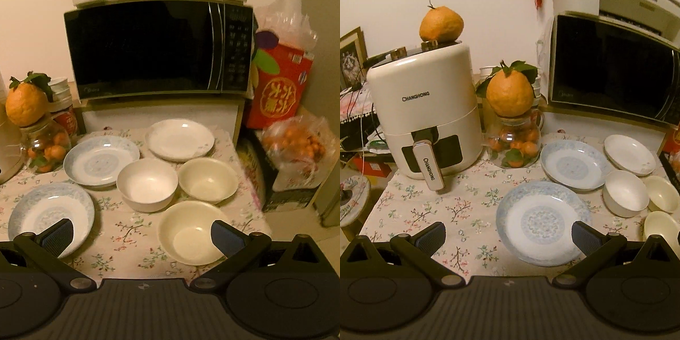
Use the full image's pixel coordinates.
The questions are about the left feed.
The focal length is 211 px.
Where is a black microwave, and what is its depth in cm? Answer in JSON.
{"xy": [157, 49], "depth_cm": 40.8}
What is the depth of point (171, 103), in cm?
55.0
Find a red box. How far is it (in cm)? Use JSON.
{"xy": [278, 86], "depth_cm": 57.0}
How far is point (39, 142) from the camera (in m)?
0.442
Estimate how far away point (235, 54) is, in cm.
40.5
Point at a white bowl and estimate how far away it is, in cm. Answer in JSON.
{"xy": [147, 185], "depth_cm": 42.1}
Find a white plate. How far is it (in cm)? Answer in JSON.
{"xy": [179, 139], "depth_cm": 52.5}
